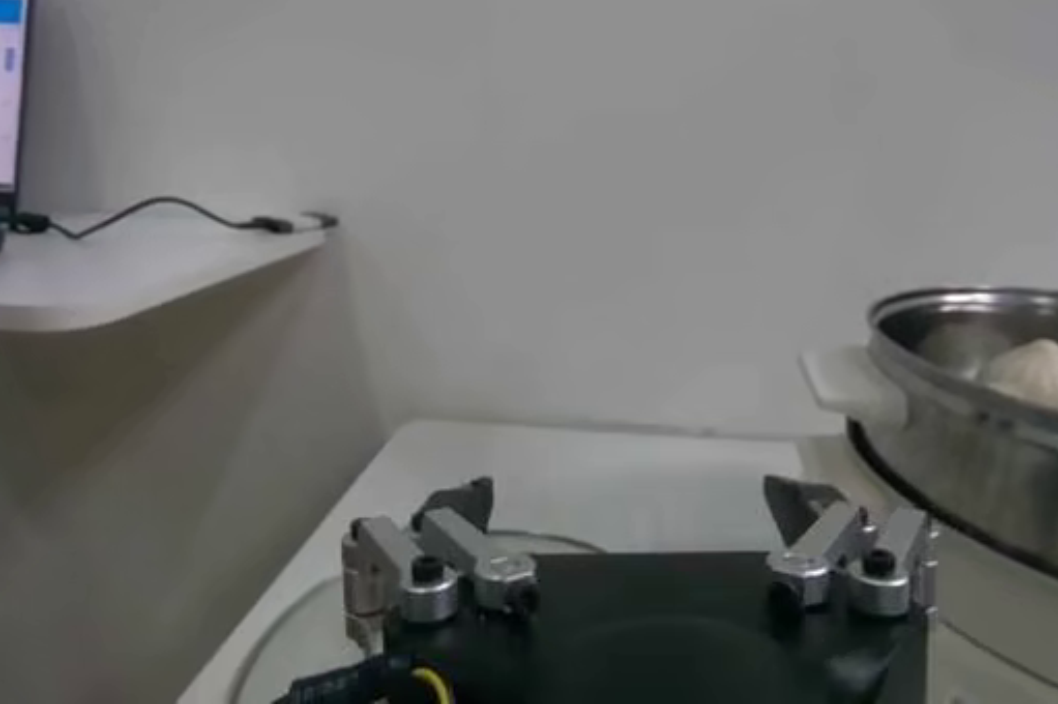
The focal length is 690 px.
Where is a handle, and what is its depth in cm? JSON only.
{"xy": [854, 390], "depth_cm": 37.4}
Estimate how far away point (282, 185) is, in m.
0.750
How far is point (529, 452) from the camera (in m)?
0.719
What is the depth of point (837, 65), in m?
0.652
